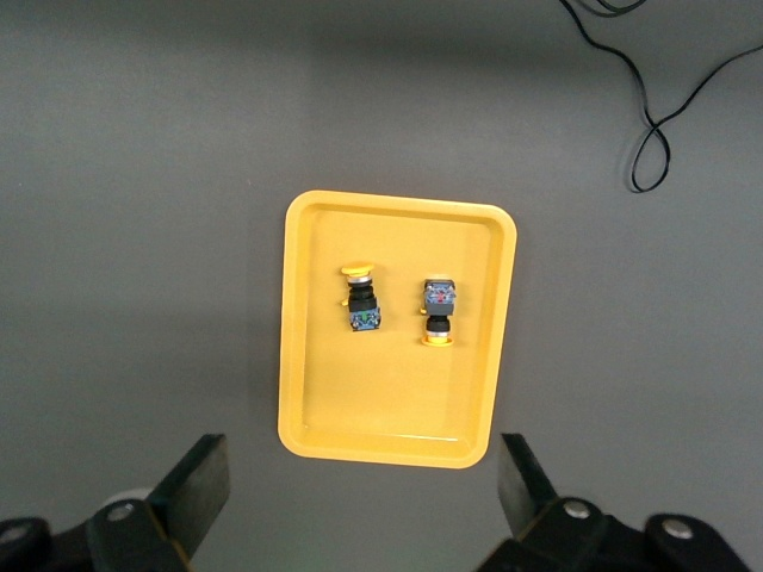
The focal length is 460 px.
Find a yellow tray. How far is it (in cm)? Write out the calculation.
Pixel: (374, 396)
Opposite edges: (380, 462), (403, 198)
Apparent size = √((403 - 380)² + (462 - 198)²) = 265 px
Actual size ≈ 33.3 cm
Depth = focal length · actual size / apparent size = 460 · 33.3 / 265 = 57.8 cm
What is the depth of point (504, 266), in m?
0.536
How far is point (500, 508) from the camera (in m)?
0.628
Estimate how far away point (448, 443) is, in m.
0.600
